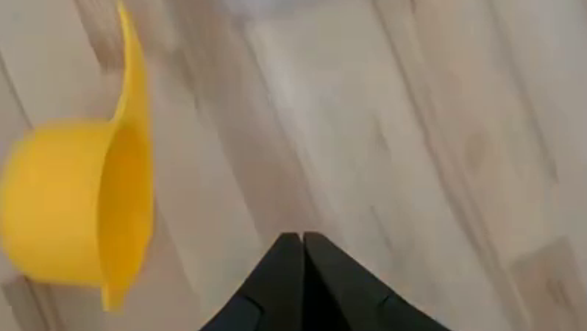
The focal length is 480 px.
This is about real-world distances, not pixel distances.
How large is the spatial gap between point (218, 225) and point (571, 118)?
22.0 cm

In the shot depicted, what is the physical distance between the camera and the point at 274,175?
0.26 meters

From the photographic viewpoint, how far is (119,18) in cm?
24.3

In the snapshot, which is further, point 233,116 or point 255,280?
point 233,116

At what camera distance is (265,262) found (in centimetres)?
8.8

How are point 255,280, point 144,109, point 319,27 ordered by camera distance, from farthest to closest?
point 319,27 → point 144,109 → point 255,280

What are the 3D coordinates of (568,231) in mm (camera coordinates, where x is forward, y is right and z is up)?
(297, 163, -40)

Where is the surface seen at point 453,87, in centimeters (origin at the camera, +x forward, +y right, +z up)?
(28.4, 9.1, 4.5)

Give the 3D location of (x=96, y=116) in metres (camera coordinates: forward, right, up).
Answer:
(0.239, -0.102, 0.025)

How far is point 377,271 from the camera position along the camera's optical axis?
27.0cm

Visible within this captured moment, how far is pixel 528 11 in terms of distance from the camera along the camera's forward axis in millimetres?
297

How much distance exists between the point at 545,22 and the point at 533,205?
10.9cm

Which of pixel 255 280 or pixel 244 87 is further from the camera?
pixel 244 87

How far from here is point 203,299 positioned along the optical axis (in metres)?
0.25

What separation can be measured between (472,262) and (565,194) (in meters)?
0.07

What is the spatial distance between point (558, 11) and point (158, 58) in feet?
0.79

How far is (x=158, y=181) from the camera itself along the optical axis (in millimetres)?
244

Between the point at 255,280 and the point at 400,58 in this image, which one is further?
the point at 400,58

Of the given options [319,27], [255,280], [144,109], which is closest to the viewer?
[255,280]

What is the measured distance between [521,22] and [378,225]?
149 mm

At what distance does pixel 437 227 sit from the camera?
279mm

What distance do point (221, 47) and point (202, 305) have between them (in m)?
0.14

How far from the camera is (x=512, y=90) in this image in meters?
0.29
